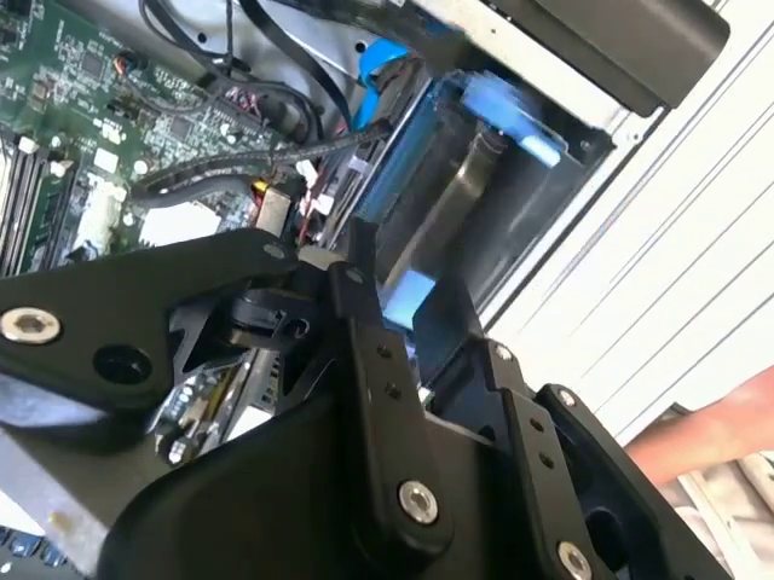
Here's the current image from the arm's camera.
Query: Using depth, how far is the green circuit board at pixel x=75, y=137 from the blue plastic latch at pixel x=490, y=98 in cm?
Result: 27.7 centimeters
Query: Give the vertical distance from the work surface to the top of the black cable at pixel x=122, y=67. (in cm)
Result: 2.5 centimeters
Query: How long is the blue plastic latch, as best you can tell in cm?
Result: 4.3 centimeters
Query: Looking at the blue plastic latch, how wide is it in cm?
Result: 1.3 centimeters
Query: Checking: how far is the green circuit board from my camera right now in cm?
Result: 30.8 centimeters
